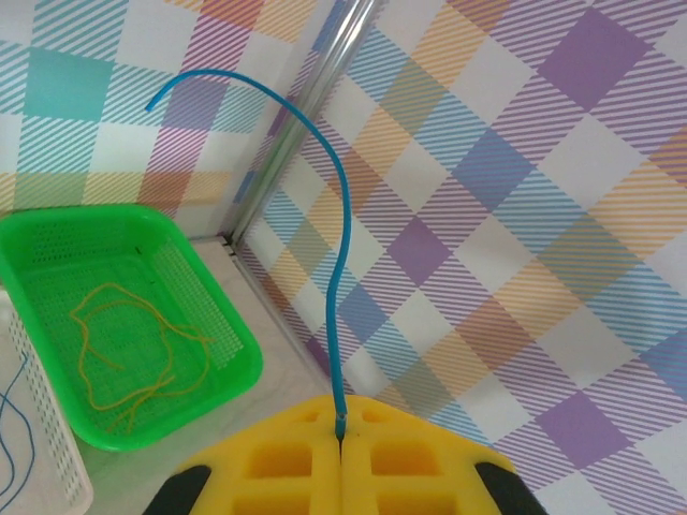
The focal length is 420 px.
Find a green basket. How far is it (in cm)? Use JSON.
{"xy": [60, 252], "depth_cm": 64.0}
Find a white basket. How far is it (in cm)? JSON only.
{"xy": [58, 488], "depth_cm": 47.5}
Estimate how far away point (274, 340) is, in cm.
80.5
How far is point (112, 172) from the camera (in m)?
0.639
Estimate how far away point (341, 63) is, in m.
0.724
